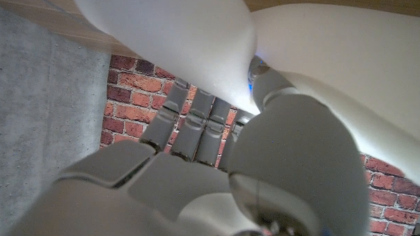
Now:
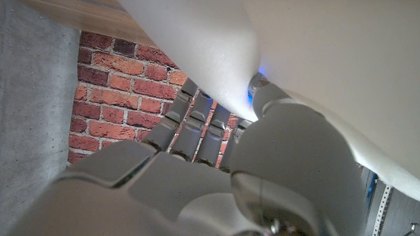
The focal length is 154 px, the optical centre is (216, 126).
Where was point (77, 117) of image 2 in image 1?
[106, 130]
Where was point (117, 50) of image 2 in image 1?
[138, 70]
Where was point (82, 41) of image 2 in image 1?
[111, 63]
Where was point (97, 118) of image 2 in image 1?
[121, 132]
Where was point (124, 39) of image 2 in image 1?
[145, 60]
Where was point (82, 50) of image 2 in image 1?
[111, 71]
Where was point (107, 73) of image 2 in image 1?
[130, 91]
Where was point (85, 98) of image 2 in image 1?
[112, 114]
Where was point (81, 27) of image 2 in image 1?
[111, 51]
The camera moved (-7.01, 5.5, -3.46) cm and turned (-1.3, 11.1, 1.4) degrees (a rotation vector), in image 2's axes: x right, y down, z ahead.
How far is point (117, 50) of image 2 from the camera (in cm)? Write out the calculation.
In image 1: (138, 70)
Lens distortion: small, but non-square pixels can throw off triangulation
Depth ≈ 65.8 cm
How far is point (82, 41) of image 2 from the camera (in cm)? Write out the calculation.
In image 1: (111, 63)
Lens distortion: small, but non-square pixels can throw off triangulation
Depth ≈ 63.5 cm
